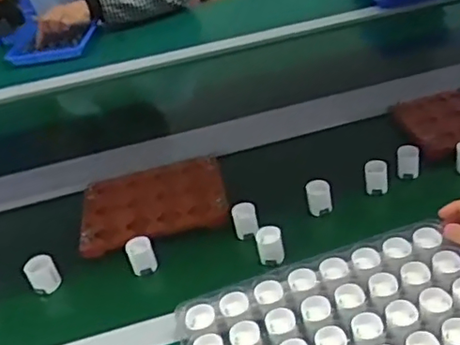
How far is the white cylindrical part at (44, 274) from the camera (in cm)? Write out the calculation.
Edges: (33, 256), (51, 293)
True span ≈ 5.0 cm
Apparent span = sqrt((51 - 33)^2 + (293 - 256)^2) = 41 px
Focal length ≈ 590 px
Depth = focal length * true span / apparent span = 590 * 5.0 / 41 = 72.0 cm
